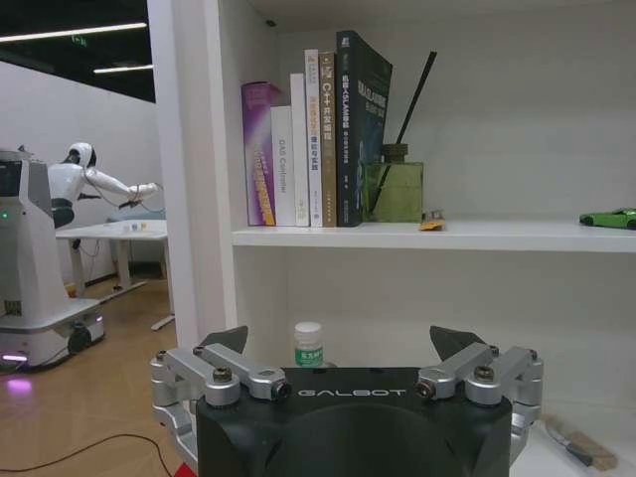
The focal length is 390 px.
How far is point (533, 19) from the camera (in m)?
0.614
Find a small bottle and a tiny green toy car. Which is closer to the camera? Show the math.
Small bottle: pixel (308, 332), depth ~ 55.8 cm
Tiny green toy car: pixel (614, 218), depth ~ 48.5 cm
Comparison: 48.5 < 55.8
Answer: tiny green toy car
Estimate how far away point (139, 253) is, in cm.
446.7
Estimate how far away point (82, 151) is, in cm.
276.7
